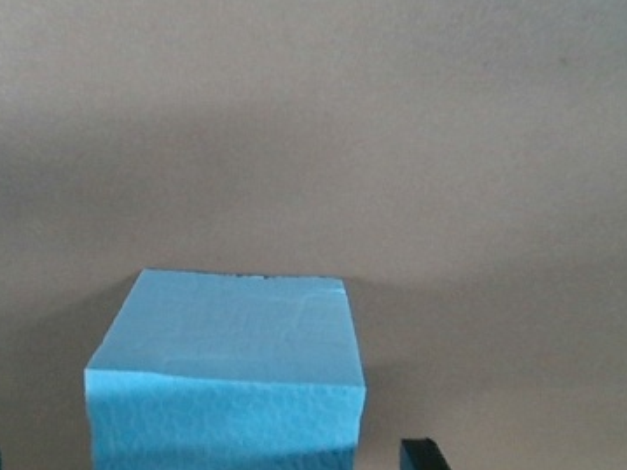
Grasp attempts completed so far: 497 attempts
### What is the depth value of the blue block @ x=220, y=437, in centimeters?
14.3 cm

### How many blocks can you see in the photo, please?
Just one block.

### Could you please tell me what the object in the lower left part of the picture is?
It is a block with a textured front face.

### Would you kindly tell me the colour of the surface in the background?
The background surface is a greyish brown.

### For this image, determine the depth of the point at x=27, y=334. (Unit: centimeters)
19.7 cm

### What's the depth of the point at x=199, y=151 in this frame, in centimeters?
18.4 cm

### How far does the blue block @ x=220, y=437 sit from the point at x=199, y=151, in centimeters?
7.9 cm

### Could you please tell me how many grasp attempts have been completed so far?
So far, 497 grasp attempts have been completed.

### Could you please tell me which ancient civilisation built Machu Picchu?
Machu Picchu was built by the Inca civilisation.

